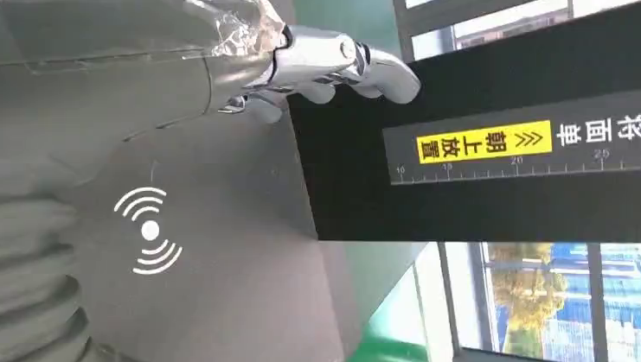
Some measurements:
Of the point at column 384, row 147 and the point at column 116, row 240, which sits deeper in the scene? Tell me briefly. The point at column 384, row 147, I'd say.
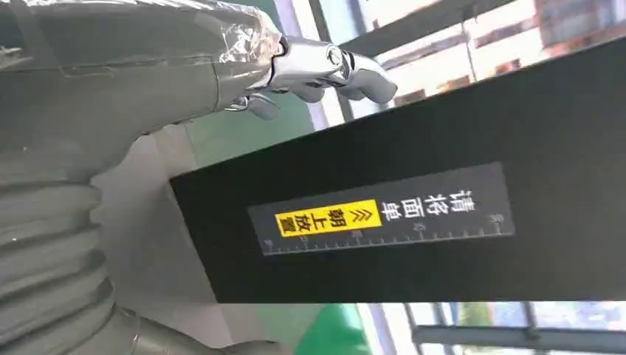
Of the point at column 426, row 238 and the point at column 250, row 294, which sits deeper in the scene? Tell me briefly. The point at column 250, row 294, I'd say.
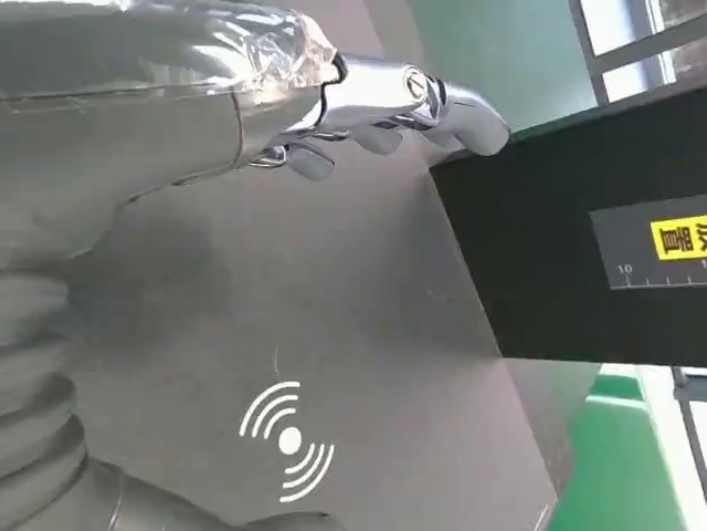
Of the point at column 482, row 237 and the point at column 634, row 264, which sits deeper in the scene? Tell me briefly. The point at column 482, row 237, I'd say.
